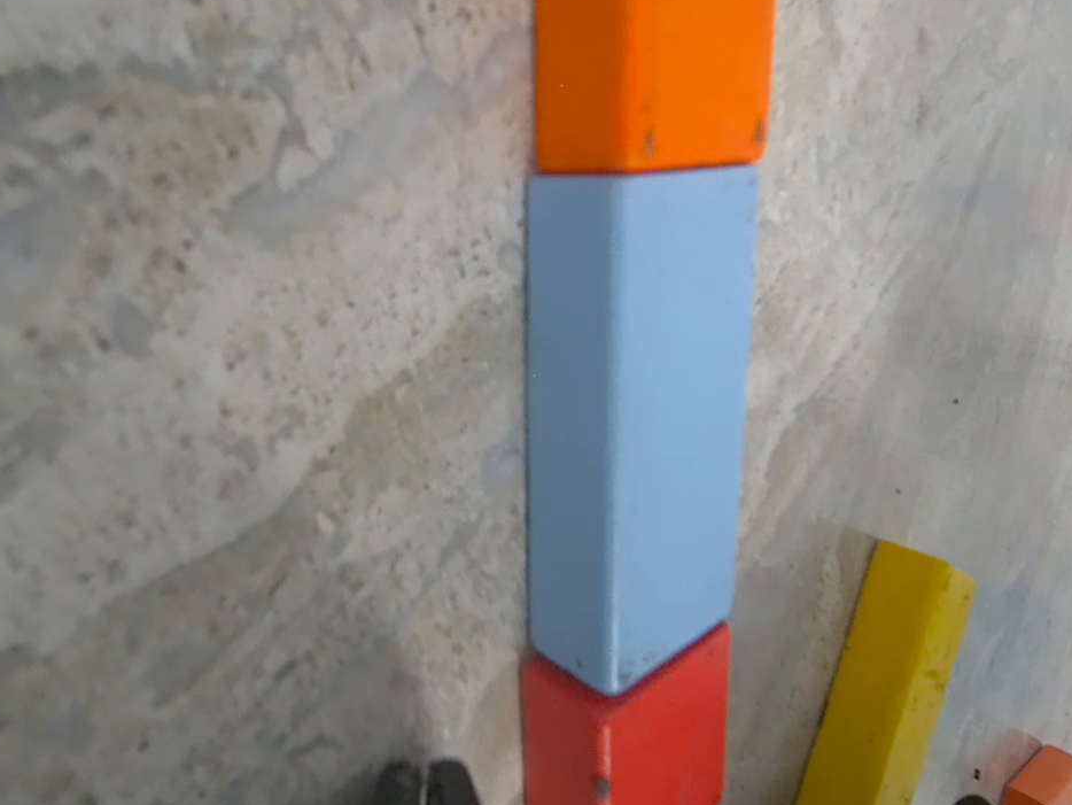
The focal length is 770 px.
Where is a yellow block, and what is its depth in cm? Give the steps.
Position in the image: (890, 701)
Endpoints: (830, 689), (937, 724)
Span in the image = sqrt((937 - 830)^2 + (724 - 689)^2) = 113 px
True span: about 2.7 cm
Depth = focal length * true span / span in the image = 770 * 2.7 / 113 = 18.4 cm
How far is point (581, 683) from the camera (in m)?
0.101
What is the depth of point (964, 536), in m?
0.224
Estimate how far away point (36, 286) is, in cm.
6.2
